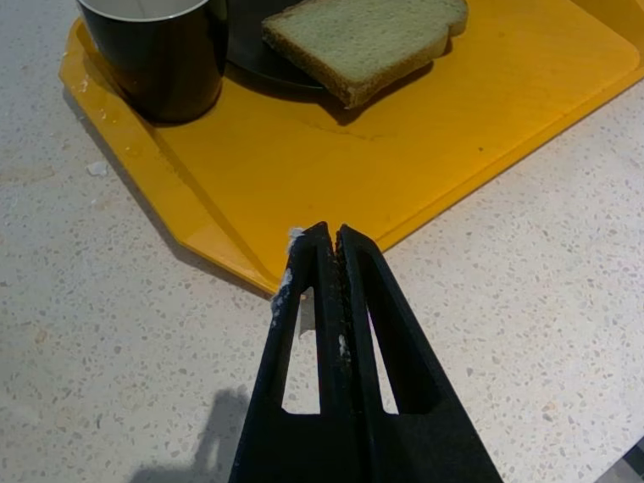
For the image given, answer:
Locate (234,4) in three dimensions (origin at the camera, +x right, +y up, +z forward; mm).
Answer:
(-70, 187, 441)

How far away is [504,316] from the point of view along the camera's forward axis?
33.3 centimetres

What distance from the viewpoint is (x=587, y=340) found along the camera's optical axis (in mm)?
329

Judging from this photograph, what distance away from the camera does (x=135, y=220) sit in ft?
1.139

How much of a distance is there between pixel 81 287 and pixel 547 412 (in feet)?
0.905

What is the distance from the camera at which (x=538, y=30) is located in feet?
1.522

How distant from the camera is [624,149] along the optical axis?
16.09 inches

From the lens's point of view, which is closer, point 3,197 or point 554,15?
point 3,197

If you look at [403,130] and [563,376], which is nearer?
[563,376]

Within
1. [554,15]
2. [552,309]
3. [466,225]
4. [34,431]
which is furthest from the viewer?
[554,15]

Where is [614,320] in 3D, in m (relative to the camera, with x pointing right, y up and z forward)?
(0.173, -0.047, 0.337)

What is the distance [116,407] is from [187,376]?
0.041 metres

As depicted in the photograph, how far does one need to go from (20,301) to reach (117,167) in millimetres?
109

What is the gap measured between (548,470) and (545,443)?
0.045ft

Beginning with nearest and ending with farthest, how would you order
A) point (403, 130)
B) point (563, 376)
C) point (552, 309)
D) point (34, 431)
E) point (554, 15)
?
point (34, 431), point (563, 376), point (552, 309), point (403, 130), point (554, 15)

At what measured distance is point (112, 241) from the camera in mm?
338

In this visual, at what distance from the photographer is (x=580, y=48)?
0.456 meters

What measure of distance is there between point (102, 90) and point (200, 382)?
20.6 centimetres

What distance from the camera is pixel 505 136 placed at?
0.403 metres

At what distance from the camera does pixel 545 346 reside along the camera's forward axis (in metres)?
0.325

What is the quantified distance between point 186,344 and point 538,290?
8.39 inches

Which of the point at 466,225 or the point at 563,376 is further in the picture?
the point at 466,225

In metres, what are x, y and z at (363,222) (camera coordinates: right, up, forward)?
(0.025, 0.012, 0.357)
